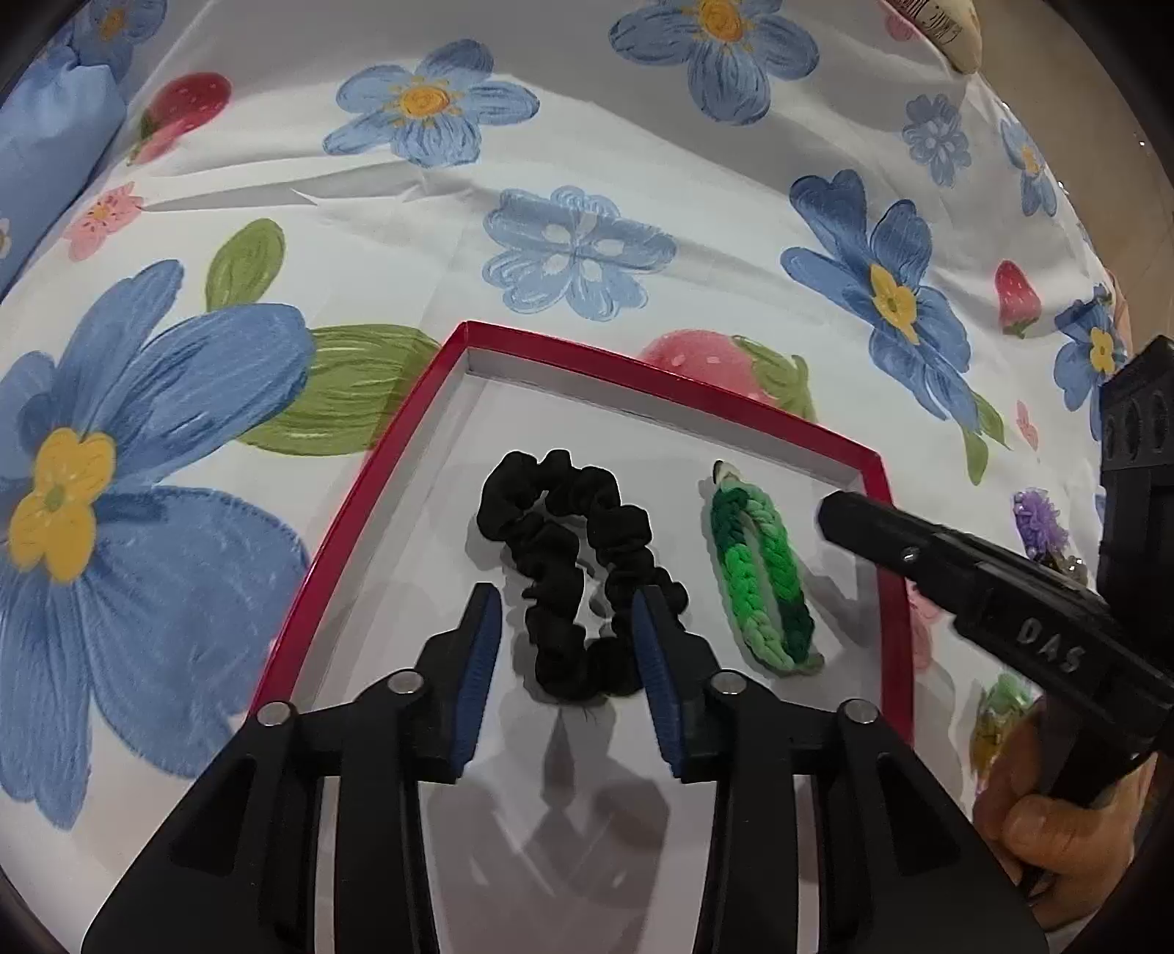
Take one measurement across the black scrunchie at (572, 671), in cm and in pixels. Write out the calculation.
True size ≈ 8.4 cm
Opposite edges: (543, 460), (633, 692)
Apparent size = sqrt((633 - 543)^2 + (692 - 460)^2) = 249 px
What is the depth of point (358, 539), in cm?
13.9
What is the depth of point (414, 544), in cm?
15.0
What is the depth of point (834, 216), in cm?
30.4
